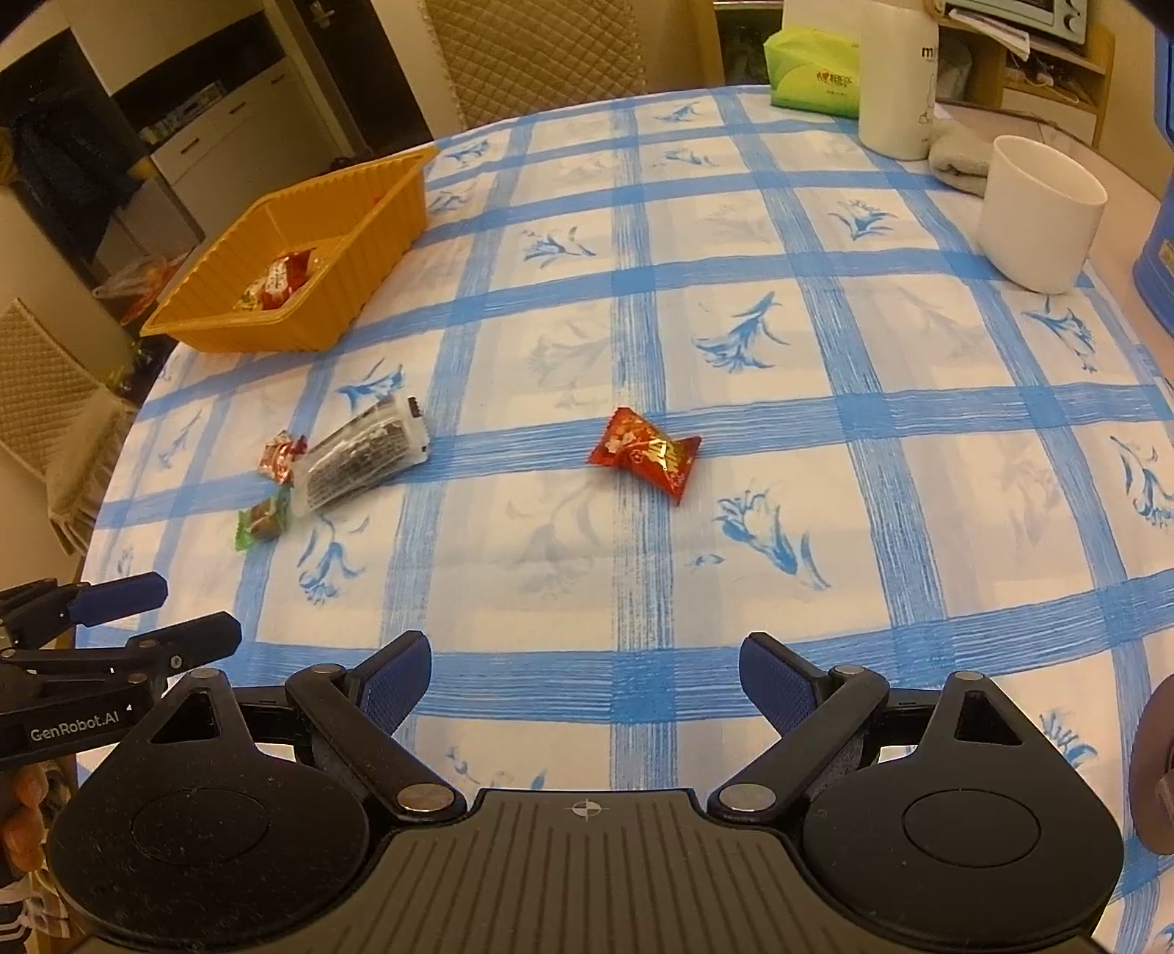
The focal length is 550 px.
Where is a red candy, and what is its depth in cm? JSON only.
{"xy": [644, 453], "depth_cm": 23.2}
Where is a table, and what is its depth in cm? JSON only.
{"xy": [918, 470], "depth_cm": 21.6}
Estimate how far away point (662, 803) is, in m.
0.057
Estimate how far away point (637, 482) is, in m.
0.247
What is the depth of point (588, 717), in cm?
20.2
